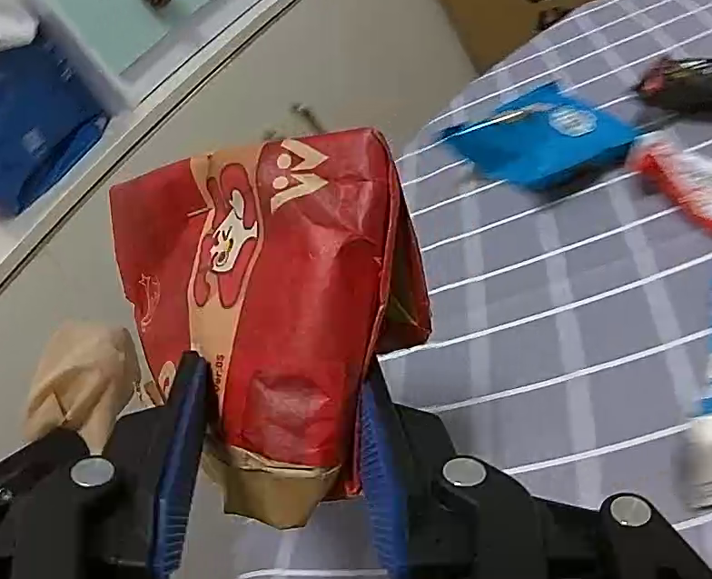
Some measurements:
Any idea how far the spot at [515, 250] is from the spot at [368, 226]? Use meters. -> about 0.162 m
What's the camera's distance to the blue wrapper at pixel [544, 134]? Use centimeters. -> about 26.5 cm
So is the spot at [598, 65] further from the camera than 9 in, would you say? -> yes
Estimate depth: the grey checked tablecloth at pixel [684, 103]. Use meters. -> about 0.241 m
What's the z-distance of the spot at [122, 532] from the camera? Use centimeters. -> about 6.8 cm
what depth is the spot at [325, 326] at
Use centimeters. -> about 11.0 cm
